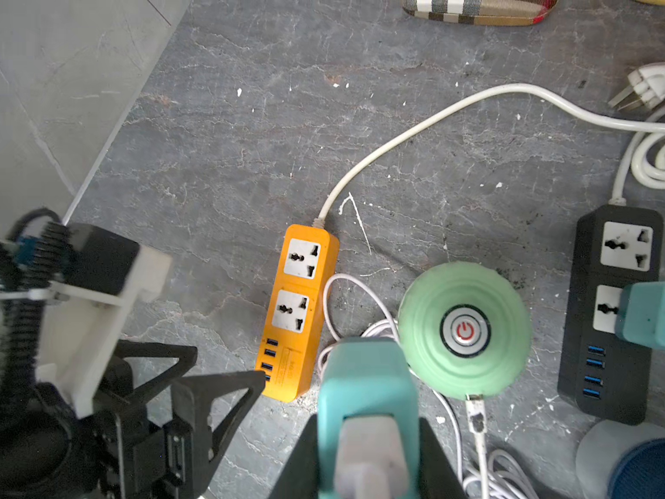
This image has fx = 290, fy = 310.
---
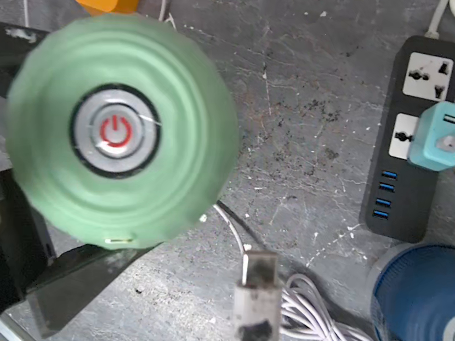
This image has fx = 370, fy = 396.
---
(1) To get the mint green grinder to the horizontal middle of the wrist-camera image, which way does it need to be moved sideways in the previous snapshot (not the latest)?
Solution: Left.
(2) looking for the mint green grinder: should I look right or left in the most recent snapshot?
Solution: Left.
